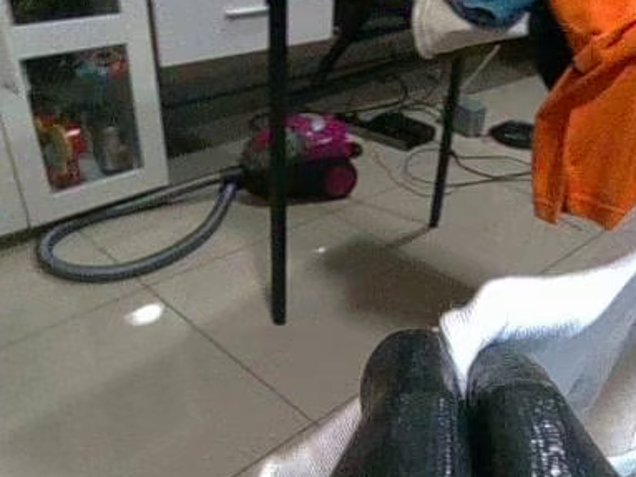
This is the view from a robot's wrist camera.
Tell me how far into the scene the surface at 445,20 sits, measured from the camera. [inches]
I'd estimate 31.2 inches.
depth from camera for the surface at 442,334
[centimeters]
Its depth is about 8.8 centimeters.
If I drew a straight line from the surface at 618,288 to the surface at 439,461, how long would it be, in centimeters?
Straight line: 6.5 centimeters.
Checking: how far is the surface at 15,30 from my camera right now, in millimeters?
The surface at 15,30 sits about 1391 millimeters away.
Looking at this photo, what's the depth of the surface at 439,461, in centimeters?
I'd estimate 6.2 centimeters.
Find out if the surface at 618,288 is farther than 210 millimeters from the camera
no
